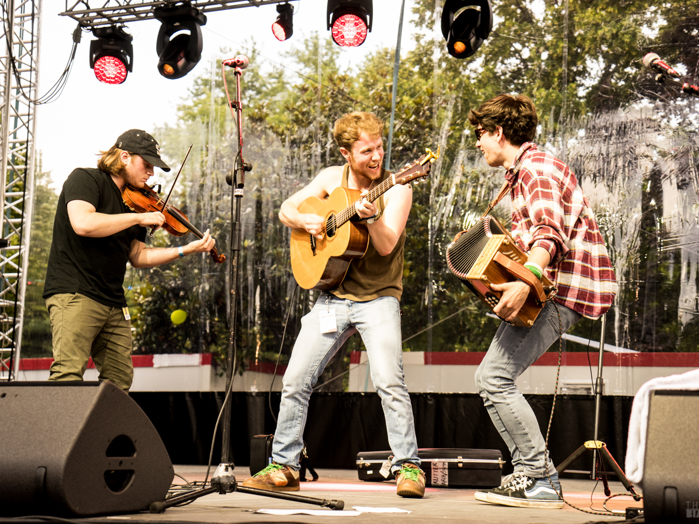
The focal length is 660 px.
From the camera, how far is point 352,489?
12.8 feet

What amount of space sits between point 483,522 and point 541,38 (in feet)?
18.7

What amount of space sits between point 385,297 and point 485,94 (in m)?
4.12

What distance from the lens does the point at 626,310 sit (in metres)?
5.94

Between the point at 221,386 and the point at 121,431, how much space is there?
15.7ft

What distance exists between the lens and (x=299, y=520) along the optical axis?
1997mm

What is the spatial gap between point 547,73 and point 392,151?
5.62 feet

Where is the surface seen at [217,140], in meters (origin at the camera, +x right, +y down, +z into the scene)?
(-1.45, -1.33, 7.28)

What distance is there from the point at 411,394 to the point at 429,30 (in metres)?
3.97

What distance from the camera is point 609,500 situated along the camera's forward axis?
3.63 m

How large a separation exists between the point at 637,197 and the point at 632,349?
1.38 meters

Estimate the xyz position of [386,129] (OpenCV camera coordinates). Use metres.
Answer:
(0.40, -1.43, 7.12)

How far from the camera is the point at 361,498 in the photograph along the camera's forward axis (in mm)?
3116

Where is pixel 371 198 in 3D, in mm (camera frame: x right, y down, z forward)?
(109, -314, 3298)

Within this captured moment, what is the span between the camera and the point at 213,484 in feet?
8.57

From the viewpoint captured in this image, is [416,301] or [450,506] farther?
[416,301]

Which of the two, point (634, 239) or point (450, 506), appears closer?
point (450, 506)

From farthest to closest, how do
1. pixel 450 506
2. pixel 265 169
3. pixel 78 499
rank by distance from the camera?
pixel 265 169, pixel 450 506, pixel 78 499

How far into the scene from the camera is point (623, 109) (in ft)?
20.5

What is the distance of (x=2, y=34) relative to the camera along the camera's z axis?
6663 millimetres

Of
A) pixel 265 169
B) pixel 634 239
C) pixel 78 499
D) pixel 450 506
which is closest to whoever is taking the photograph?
pixel 78 499

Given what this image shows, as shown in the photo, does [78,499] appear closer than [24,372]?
Yes

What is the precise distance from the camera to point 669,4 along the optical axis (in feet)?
20.6
